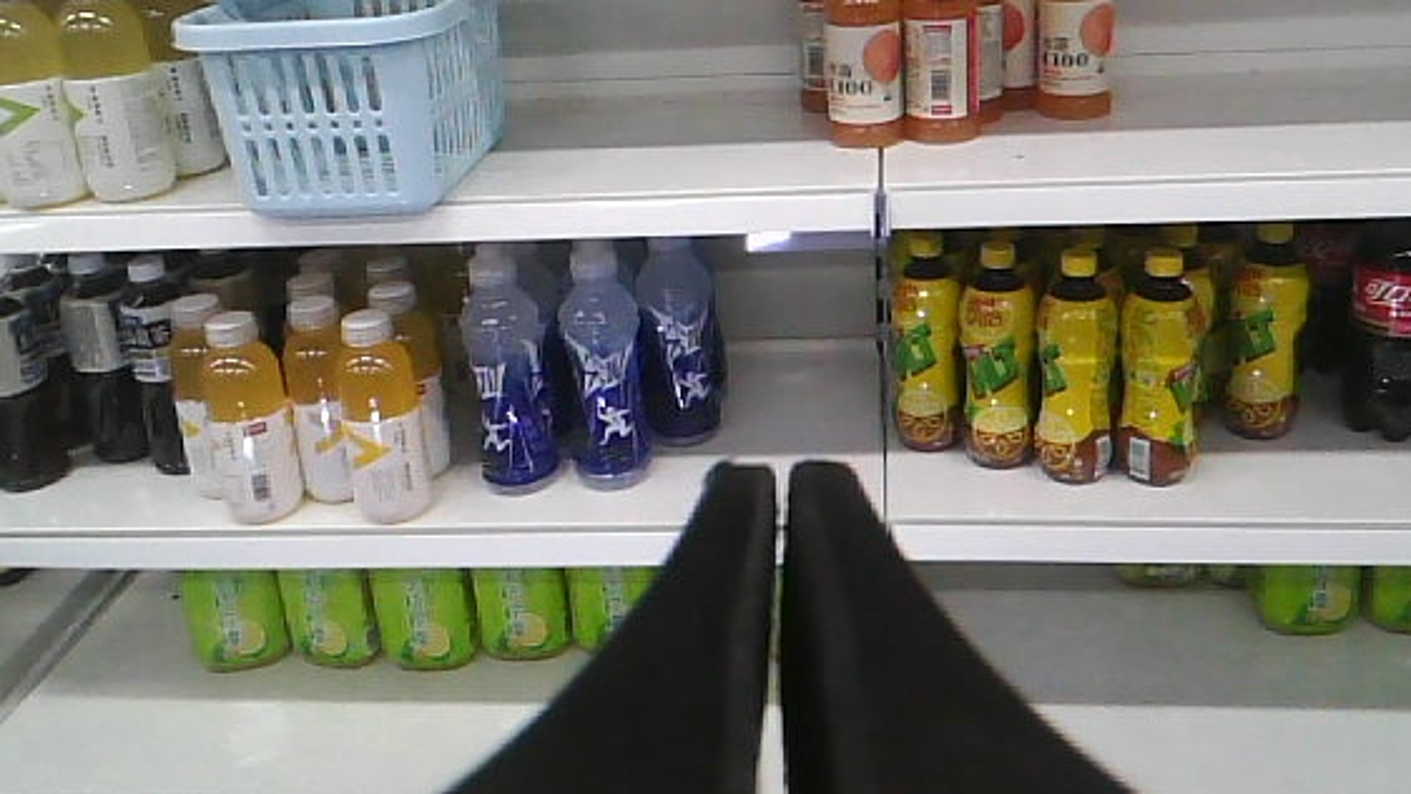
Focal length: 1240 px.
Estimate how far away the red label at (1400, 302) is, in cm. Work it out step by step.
Physical span ≈ 5.5 cm
Endpoints: (1397, 336), (1404, 273)
Span in pixels = √((1404 − 1397)² + (336 − 273)²) = 63 px
Distance = focal length × physical span ÷ span in pixels = 1240 × 5.5 ÷ 63 = 108.3 cm
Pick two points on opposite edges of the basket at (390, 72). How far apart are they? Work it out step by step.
Physical span ≈ 24.9 cm
Endpoints: (204, 72), (500, 72)
Span in pixels = 500 − 204 = 296 px
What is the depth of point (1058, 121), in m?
1.09
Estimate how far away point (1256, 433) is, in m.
1.12
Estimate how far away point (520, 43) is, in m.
1.28
